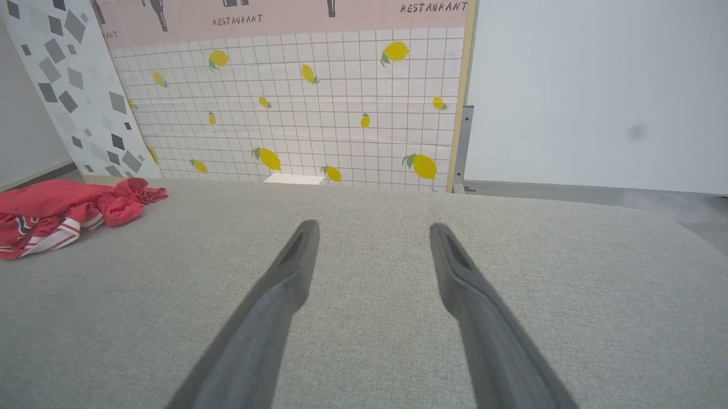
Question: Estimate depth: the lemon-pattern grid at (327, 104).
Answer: about 923 millimetres

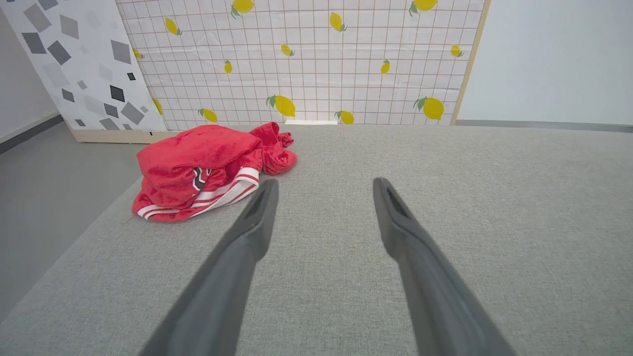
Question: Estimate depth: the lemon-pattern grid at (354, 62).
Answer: about 858 millimetres

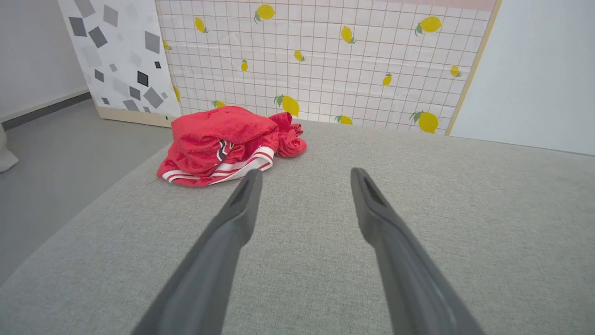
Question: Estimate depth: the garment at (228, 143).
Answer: about 284 millimetres

